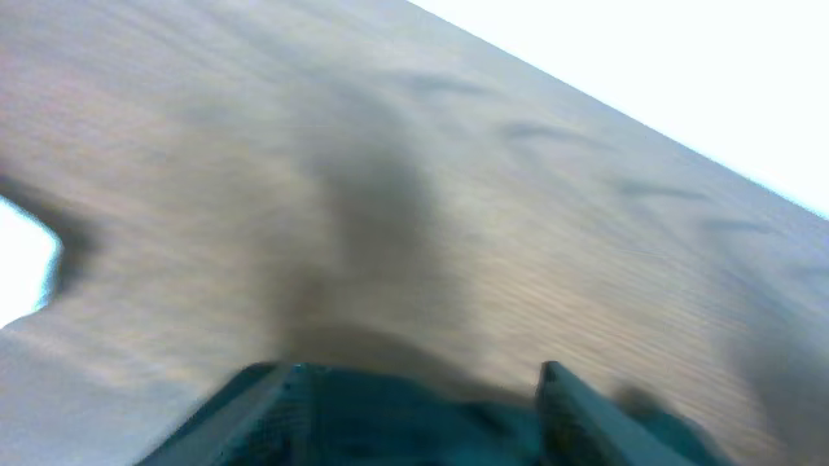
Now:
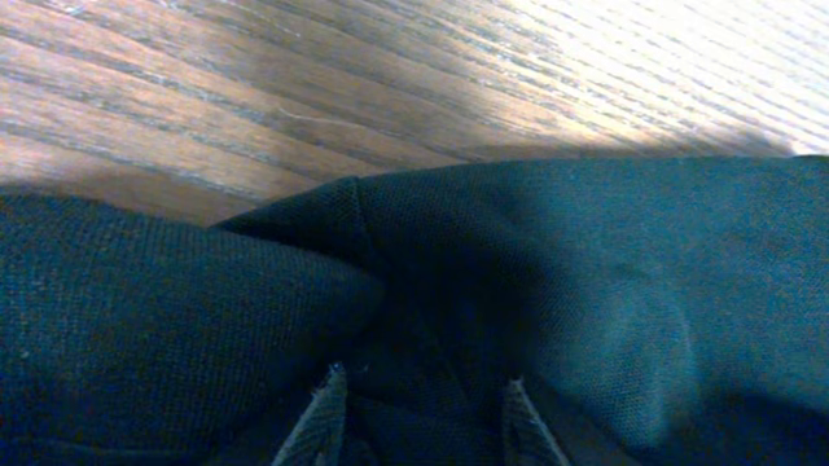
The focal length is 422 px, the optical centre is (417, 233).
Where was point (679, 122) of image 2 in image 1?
[512, 320]
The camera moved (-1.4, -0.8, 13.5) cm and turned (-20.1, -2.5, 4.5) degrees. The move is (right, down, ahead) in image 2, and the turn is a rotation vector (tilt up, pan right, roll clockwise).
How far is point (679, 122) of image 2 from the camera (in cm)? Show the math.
Same point in image 1: (512, 320)
Lens distortion: small
Without the rotation = (512, 320) rotated by (20.1, 2.5, -4.5) degrees = (532, 162)
Shift in x = 532 - 679 = -147 px
Pixels from centre = 532 - 417 = 115 px
Depth = (focal length × move right - pixels from centre × move ahead) / shift = (422 × (-1.4) - 115 × 13.5) / (-147) = (-590.8 - 1552.5) / (-147) = -2143.3 / (-147) = 14.6 cm
